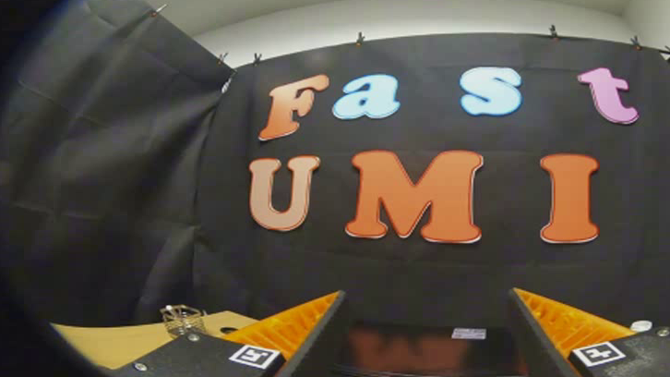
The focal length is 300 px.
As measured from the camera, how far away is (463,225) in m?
0.810

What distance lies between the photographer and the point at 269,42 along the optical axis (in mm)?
2355

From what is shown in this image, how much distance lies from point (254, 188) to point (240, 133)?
324 mm

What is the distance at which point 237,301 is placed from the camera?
3.805 feet

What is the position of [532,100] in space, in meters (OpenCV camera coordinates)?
(0.630, -0.348, 0.800)

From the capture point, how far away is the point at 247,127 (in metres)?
1.342

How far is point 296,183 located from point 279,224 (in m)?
0.183

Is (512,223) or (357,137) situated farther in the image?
(357,137)

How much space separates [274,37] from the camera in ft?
7.748

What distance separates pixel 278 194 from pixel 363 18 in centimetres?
187.3

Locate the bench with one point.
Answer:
(109, 346)

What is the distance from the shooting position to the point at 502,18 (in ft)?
5.523

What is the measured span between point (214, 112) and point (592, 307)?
5.974 ft

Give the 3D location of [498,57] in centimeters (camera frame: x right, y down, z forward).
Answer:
(56.7, -57.2, 90.2)

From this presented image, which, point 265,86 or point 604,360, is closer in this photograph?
point 604,360

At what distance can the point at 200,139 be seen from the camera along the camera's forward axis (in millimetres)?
1372

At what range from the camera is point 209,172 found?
1.334 metres

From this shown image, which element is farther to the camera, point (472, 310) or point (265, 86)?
point (265, 86)
